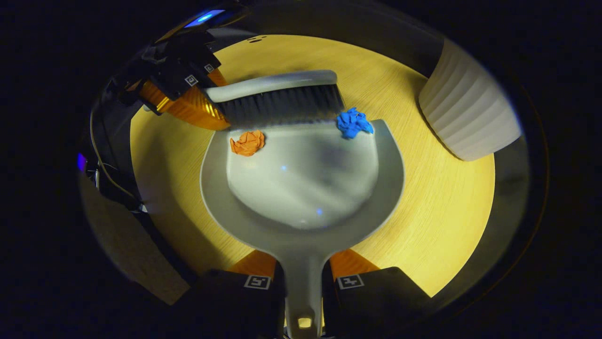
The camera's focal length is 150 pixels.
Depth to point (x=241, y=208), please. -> About 15.4 cm from the camera.
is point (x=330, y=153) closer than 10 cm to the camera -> no
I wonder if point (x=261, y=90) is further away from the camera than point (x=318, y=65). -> no
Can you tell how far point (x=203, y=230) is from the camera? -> The depth is 16.6 cm.
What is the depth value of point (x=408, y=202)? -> About 15.6 cm from the camera.
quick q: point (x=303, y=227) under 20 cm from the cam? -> yes
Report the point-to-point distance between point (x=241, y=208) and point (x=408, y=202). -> That's roughly 20.7 cm.
